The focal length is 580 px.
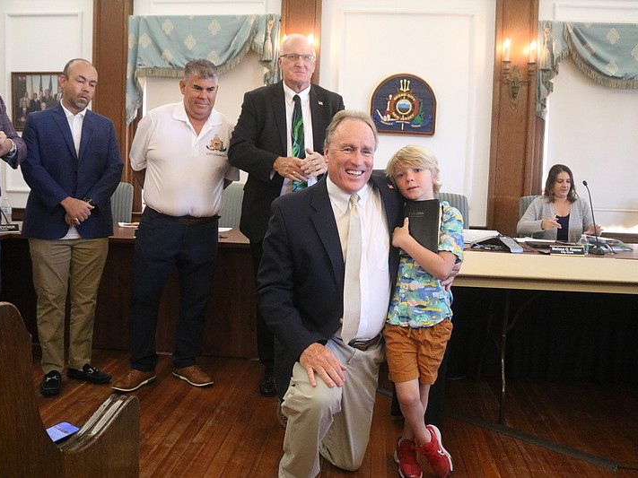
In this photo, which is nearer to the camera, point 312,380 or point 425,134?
point 312,380

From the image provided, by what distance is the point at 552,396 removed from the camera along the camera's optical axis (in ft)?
9.42

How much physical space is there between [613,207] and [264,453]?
4227 millimetres

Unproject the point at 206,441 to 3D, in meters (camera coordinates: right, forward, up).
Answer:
(-0.44, 2.31, -0.80)

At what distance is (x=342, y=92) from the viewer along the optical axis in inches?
205

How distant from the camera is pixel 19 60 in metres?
5.50

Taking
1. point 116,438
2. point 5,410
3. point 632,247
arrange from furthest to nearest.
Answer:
point 632,247, point 116,438, point 5,410

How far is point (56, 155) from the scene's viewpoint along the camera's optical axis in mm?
2735

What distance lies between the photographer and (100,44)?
5.35 meters

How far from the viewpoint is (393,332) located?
6.54 ft

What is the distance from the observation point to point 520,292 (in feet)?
9.47

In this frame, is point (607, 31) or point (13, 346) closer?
point (13, 346)

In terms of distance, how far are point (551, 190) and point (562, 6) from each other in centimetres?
199

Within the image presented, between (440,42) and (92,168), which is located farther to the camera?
(440,42)

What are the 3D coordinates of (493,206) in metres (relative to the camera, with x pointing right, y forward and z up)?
(1.54, 5.14, 0.29)

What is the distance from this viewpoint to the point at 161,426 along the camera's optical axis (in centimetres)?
243

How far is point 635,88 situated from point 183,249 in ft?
13.8

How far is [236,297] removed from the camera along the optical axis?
3229 millimetres

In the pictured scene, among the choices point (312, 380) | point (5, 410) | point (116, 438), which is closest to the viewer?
point (5, 410)

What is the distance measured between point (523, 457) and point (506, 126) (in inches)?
137

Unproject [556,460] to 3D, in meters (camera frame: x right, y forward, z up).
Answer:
(0.91, 2.22, -0.85)

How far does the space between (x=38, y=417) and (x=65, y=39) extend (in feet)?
18.2

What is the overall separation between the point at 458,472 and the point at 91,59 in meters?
4.90
